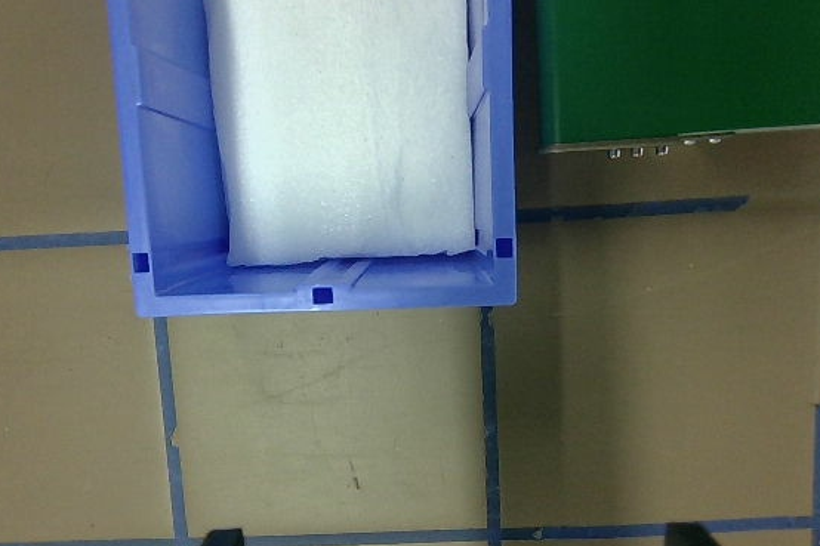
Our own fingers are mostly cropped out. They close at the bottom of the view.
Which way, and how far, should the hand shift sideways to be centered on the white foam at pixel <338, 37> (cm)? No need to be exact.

I'd say 5 cm left.

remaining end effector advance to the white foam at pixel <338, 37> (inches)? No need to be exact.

12 in.

